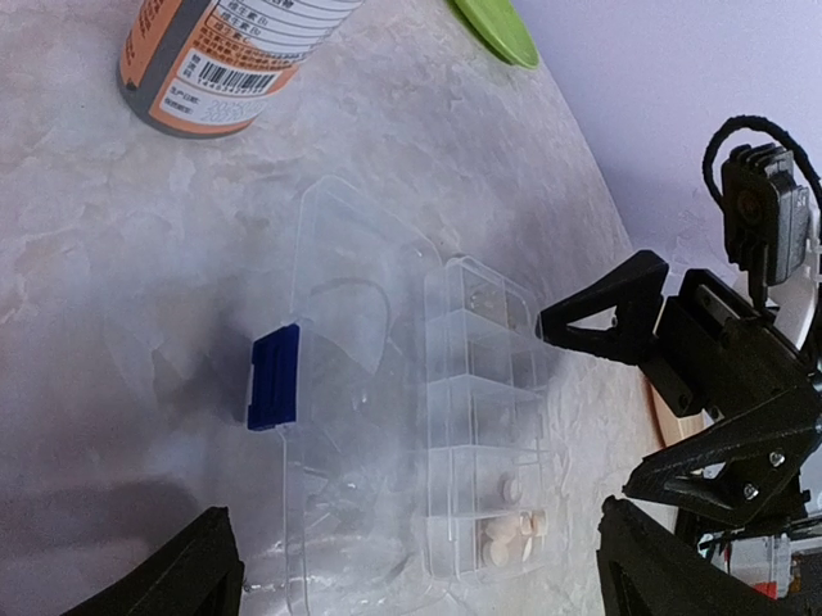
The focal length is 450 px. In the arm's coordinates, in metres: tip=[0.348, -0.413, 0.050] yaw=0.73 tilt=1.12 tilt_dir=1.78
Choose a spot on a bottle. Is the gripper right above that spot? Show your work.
Bottle: pixel (203, 63)
Spot straight below the gripper: (317, 526)
Offset right in the picture ≈ -0.071 m
Offset up in the picture ≈ 0.102 m
Picture right, in the arm's axes = (cos(yaw), sin(yaw)) = (cos(0.73), sin(0.73)) = (0.745, 0.667)
Picture up, in the arm's axes = (-sin(yaw), cos(yaw)) = (-0.667, 0.745)
Move = offset right × picture right + offset up × picture up = -0.071 × (0.745, 0.667) + 0.102 × (-0.667, 0.745) = (-0.121, 0.029) m
Target = tip + move = (0.348, -0.413) + (-0.121, 0.029) = (0.227, -0.384) m
Length of the move = √((-0.121)² + 0.029²) = 0.124 m
Lined up (within 0.02 m)? 0.124 ≥ 0.02, so no
